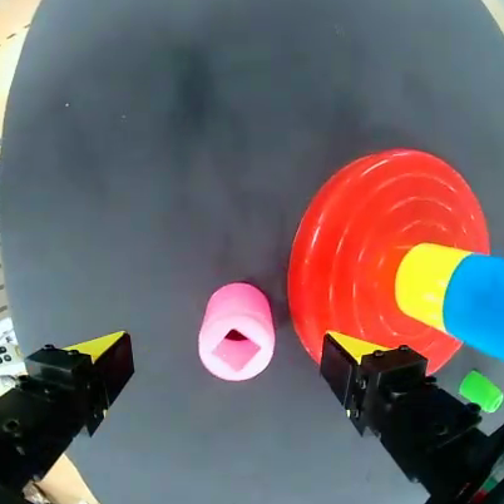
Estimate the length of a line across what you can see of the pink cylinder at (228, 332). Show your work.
Real size ≈ 3.2 cm
Edges: (199, 332), (273, 332)
Size in the image = 273 − 199 = 74 px
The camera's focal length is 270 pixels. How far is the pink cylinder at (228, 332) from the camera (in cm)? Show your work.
Distance from the camera = focal length × real size / size in the image = 270 × 3.2 / 74 = 11.7 cm
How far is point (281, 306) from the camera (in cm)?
16.0
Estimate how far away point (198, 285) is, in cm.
16.1
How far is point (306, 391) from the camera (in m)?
0.16
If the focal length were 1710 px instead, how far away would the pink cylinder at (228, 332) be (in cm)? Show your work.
Distance from the camera = focal length × real size / size in the image = 1710 × 3.2 / 74 = 73.9 cm
